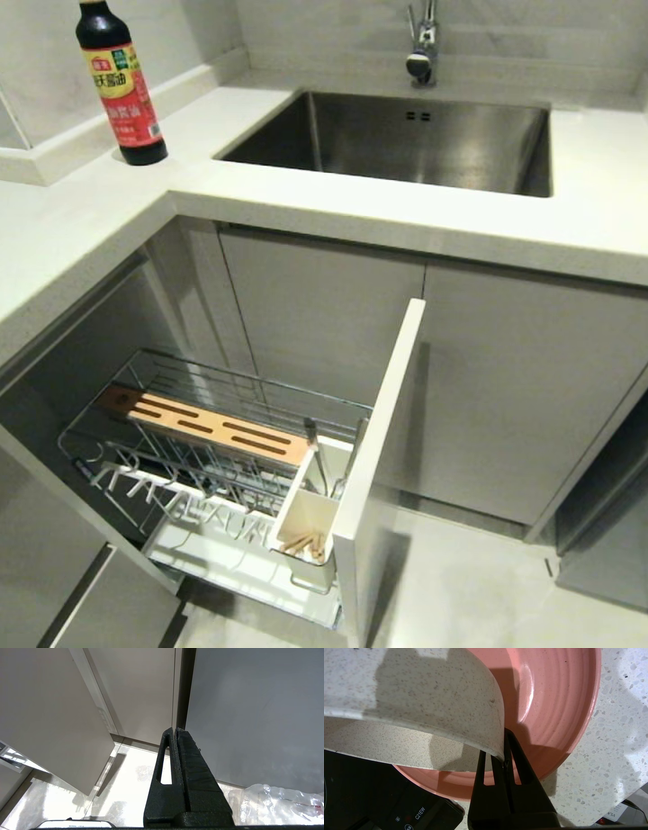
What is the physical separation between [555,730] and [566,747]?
0.73 inches

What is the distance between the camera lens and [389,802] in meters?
0.208

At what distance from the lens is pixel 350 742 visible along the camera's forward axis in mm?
144

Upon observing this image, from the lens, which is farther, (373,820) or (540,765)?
(373,820)

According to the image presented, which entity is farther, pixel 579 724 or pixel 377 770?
pixel 377 770

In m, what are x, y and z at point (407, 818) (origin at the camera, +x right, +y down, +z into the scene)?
(-0.099, 0.099, 0.208)

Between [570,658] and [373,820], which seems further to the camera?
[373,820]

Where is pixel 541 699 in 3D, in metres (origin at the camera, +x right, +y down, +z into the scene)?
(0.049, -0.037, 0.144)

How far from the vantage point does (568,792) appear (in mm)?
172

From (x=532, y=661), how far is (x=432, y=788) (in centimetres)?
15.7

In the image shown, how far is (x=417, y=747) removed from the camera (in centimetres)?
17.2

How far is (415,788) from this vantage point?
193 mm

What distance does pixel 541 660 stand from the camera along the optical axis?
5.31 inches

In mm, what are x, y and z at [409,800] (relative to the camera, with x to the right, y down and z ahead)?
(-92, 72, 199)

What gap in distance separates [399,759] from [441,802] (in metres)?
0.067

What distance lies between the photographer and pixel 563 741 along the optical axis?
136 mm

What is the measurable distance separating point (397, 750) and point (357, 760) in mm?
82

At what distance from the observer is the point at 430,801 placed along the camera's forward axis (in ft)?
0.630

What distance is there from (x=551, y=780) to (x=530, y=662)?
4.59 inches

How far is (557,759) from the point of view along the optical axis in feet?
0.448

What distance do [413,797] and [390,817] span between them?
53mm
